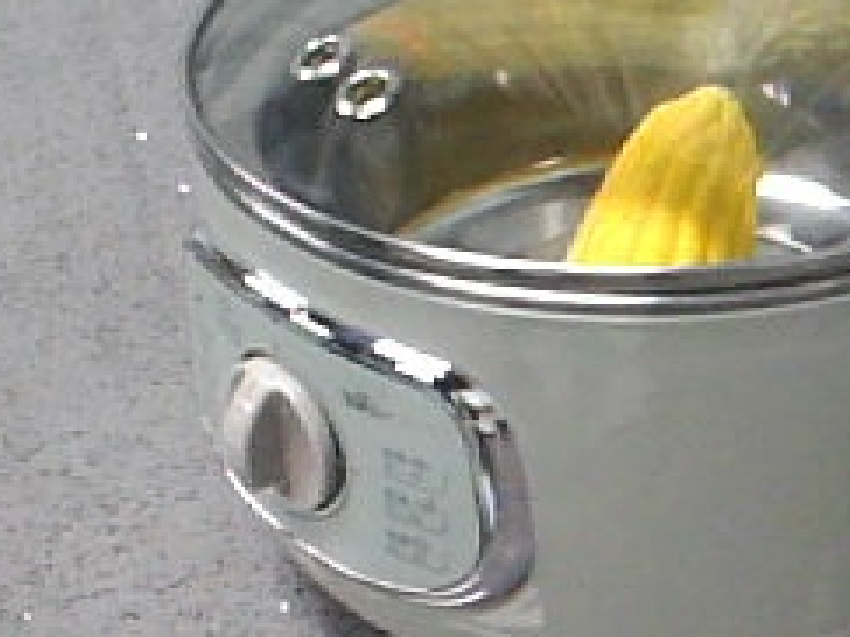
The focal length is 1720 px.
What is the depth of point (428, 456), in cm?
38.0
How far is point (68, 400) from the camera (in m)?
0.570
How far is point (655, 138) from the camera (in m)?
0.501
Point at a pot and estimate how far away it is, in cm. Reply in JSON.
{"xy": [732, 474], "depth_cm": 37.5}
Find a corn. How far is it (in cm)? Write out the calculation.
Pixel: (673, 204)
Endpoints: (606, 175), (757, 175)
Size in pixels = 757 - 606 = 151 px
Actual size: about 4.3 cm
Distance = focal length * actual size / size in pixels = 1720 * 4.3 / 151 = 49.0 cm
